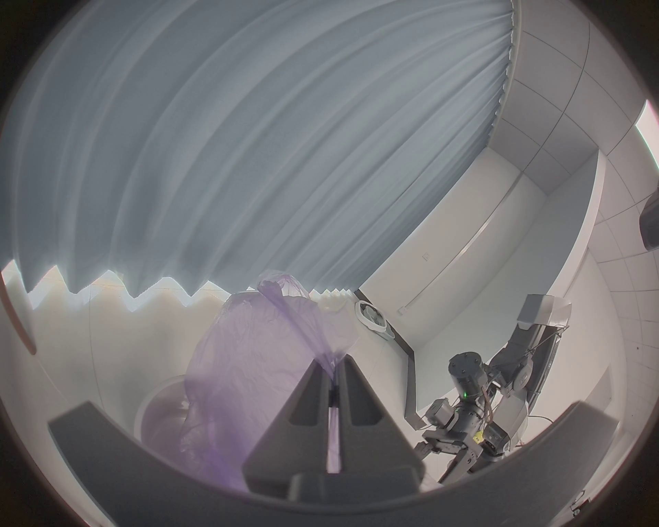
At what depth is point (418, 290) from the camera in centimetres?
186.7

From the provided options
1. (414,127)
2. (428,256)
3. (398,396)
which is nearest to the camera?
(414,127)

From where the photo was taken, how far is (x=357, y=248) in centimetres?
121.5

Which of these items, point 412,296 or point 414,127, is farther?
point 412,296

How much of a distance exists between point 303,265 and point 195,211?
622mm

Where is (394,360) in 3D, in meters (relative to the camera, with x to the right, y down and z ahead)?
(0.592, 0.873, 1.429)

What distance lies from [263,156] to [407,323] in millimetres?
2037

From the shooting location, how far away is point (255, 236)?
634 millimetres

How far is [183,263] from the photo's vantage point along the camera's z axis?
0.505m

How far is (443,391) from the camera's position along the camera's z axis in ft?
2.691

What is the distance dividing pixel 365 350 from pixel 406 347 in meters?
0.873

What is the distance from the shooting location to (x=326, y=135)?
1.729ft

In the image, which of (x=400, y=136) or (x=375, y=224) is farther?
(x=375, y=224)

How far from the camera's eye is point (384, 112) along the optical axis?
0.516 metres

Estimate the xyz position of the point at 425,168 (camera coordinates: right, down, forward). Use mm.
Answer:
(640, -640, 1008)

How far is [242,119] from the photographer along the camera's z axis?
1.045ft

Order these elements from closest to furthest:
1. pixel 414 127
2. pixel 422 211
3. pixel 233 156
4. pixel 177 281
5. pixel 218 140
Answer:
1. pixel 218 140
2. pixel 233 156
3. pixel 177 281
4. pixel 414 127
5. pixel 422 211

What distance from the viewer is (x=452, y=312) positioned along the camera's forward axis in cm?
169.8

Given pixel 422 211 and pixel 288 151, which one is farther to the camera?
pixel 422 211

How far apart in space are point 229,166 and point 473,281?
7.508 ft

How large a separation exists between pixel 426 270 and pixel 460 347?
94.2 cm

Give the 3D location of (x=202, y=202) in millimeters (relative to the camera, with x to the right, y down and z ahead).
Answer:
(-374, -181, 439)

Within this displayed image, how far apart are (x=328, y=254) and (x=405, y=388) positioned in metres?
1.212
